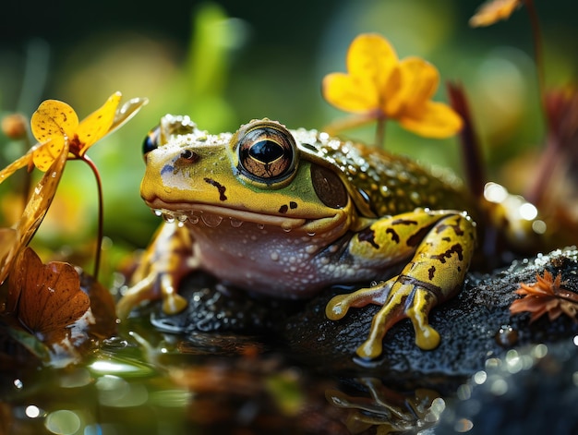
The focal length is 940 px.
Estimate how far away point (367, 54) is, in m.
0.217
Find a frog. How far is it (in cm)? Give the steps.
Location: (303, 223)
Opposite edges: (142, 192), (472, 253)
Apparent size = sqrt((472 - 142)**2 + (253 - 192)**2) = 336 px
Physical size ~ 6.8 cm
Distance = focal length * physical size / apparent size = 940 * 6.8 / 336 = 19.0 cm
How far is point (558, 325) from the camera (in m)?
0.162
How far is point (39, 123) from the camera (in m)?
0.178
